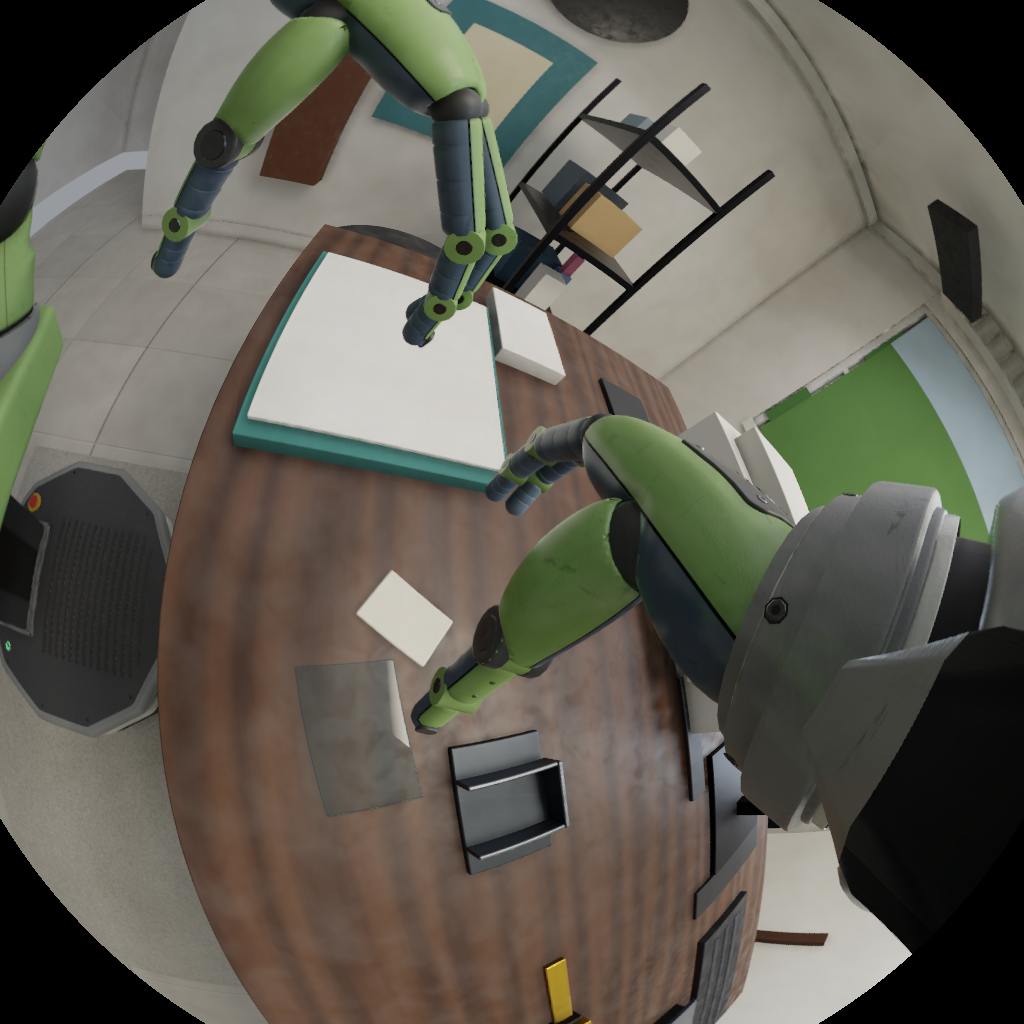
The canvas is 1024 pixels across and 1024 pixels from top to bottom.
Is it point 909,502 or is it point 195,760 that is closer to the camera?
point 909,502

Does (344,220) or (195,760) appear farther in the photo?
(344,220)

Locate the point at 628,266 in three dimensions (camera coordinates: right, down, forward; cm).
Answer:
(72.2, -152.1, 178.8)

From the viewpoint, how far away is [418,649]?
27.1 centimetres

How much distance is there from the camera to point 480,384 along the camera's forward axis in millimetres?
412

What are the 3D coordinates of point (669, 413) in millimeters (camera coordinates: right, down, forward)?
(404, -253, 839)

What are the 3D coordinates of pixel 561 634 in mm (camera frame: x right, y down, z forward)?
(13, 32, 90)

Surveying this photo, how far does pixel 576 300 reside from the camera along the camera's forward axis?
2.033 m

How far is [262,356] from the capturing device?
0.941ft

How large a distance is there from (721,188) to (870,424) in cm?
161.9

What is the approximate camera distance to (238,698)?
178 millimetres

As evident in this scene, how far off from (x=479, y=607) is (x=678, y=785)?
397 mm

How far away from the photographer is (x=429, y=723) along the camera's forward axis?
134 millimetres

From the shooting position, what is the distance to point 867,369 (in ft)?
4.272

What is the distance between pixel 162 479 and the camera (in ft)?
2.360

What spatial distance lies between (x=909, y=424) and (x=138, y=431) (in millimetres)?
3507

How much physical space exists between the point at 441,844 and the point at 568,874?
6.27 inches

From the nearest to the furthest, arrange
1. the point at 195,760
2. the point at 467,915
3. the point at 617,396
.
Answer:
the point at 195,760 < the point at 467,915 < the point at 617,396

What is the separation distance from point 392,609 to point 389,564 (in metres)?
0.040

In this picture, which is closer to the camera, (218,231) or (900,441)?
(218,231)

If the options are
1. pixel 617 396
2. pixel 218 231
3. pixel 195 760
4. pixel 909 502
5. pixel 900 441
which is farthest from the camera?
pixel 900 441

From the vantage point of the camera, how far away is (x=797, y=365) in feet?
5.715

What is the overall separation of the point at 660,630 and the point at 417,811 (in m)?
0.278
